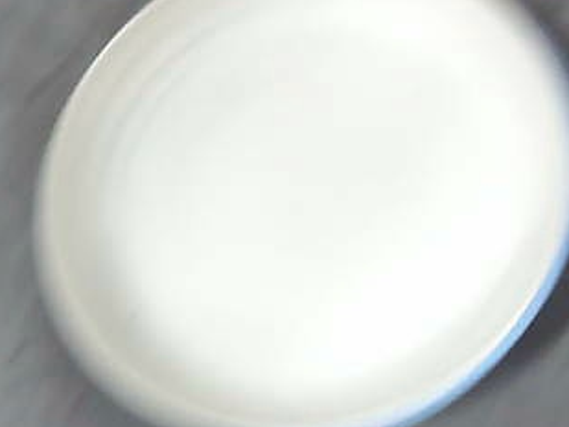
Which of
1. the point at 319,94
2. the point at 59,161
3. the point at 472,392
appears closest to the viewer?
the point at 472,392

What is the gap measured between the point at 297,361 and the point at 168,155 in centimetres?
11.6

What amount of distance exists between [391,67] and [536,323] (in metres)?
0.114

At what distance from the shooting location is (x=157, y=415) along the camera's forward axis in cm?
32.9

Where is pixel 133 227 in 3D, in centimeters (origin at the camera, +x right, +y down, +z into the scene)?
(-6.5, 0.6, 35.7)

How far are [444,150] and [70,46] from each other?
207mm

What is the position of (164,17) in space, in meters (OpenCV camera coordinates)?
(-0.054, -0.088, 0.382)

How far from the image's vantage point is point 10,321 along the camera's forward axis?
375 mm

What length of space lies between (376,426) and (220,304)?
83mm

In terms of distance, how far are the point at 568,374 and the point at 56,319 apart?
21.6 cm

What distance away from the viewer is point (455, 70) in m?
0.314

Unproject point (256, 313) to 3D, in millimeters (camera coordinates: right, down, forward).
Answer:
(-11, 39, 318)

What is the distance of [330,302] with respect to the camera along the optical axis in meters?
0.307

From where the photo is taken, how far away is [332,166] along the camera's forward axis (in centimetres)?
32.8

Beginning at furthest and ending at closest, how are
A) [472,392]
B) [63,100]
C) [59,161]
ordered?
[63,100], [59,161], [472,392]

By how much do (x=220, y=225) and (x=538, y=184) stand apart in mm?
125

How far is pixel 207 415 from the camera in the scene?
29.1cm

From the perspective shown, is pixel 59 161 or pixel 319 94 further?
pixel 59 161

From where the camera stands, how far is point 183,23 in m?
0.382

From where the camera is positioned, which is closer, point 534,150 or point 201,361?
point 534,150

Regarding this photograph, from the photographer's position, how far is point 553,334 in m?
0.280

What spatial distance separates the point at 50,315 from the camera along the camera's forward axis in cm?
36.8
